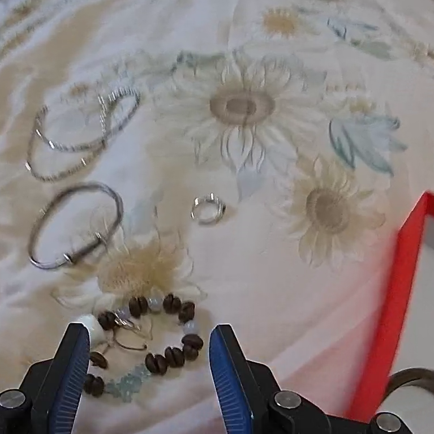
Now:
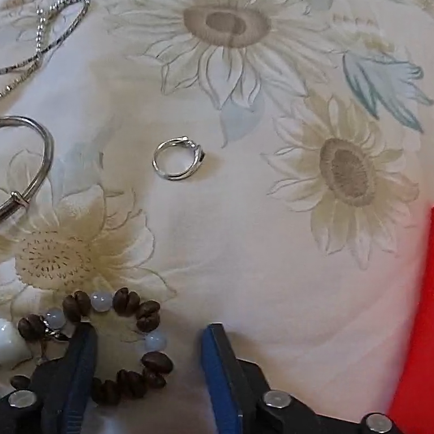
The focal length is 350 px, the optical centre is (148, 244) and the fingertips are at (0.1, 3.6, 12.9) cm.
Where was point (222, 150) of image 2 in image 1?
[238, 203]
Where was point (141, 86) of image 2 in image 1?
[181, 161]
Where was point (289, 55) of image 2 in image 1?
[287, 128]
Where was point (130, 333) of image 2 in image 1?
[175, 325]
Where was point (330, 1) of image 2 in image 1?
[325, 74]
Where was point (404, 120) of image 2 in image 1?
[376, 167]
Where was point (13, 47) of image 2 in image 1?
[84, 130]
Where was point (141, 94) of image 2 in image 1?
[181, 167]
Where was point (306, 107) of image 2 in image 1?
[297, 167]
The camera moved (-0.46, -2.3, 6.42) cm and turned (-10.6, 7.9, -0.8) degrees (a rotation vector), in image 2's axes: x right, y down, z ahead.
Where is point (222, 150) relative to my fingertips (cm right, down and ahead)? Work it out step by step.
Same point in image 1: (238, 203)
Lens distortion: small
Without the rotation = (238, 203) rotated by (10.6, -7.9, 0.8) degrees = (191, 138)
Disparity in x = 191 − 222 = -31 px
Pixels from centre = 191 − 148 = 43 px
Depth = (focal length × move right − pixels from centre × move ahead) ÷ disparity = (350 × (-0.46) − 43 × 6.42) ÷ (-31) = (-161 − 276.06) ÷ (-31) = -437.06 ÷ (-31) = 14.1 cm
Right of the camera ≈ 3.1 cm
Down from the camera ≈ -3.9 cm
Offset = (right, down, depth) − fingertips = (3.1, -3.9, 14.1) − (0.1, 3.6, 12.9) = (3.0, -7.5, 1.2) cm
Between the fingers? no
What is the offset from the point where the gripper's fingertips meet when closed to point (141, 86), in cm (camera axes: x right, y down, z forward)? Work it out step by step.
Same point in image 1: (181, 161)
Lens distortion: too large to triangulate
Estimated depth ≈ 14.9 cm
Right of the camera ≈ -0.4 cm
Down from the camera ≈ -7.2 cm
Offset = (right, down, depth) − fingertips = (-0.4, -7.2, 14.9) − (0.1, 3.6, 12.9) = (-0.5, -10.8, 2.0) cm
Between the fingers? no
